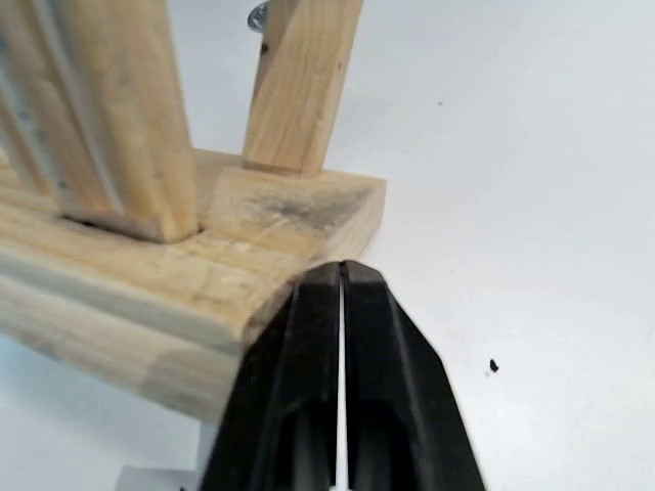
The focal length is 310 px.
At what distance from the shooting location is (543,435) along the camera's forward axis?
0.113 metres

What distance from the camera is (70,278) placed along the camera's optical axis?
0.083 m

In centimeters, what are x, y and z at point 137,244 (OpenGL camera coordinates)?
(-5.9, 0.5, -9.4)

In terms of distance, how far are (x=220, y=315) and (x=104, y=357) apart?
0.154ft

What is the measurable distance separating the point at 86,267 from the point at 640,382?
7.55 inches

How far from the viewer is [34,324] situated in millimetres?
97

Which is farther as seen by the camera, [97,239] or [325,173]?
[325,173]

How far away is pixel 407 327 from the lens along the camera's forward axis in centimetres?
6.9

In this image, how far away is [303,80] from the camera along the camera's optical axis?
0.462 feet

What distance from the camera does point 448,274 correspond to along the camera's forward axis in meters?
0.146

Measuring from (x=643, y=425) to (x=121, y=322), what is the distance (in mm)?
177

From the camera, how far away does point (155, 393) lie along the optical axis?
3.58 inches

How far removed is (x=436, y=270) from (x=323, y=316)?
0.095 metres

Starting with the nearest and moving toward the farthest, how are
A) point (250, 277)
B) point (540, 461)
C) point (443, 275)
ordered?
point (250, 277) → point (540, 461) → point (443, 275)

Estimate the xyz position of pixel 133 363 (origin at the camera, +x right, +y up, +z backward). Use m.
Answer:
(-0.056, -0.029, -0.088)

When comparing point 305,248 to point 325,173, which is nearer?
point 305,248

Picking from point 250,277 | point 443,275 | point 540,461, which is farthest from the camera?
point 443,275

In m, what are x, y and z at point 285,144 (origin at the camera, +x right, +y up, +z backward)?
(-0.023, 0.056, -0.151)

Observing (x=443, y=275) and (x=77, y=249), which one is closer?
(x=77, y=249)

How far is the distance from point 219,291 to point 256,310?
0.040 ft

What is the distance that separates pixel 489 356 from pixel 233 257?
4.25 inches

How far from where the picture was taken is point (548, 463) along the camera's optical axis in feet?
0.357

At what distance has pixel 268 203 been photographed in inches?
4.96
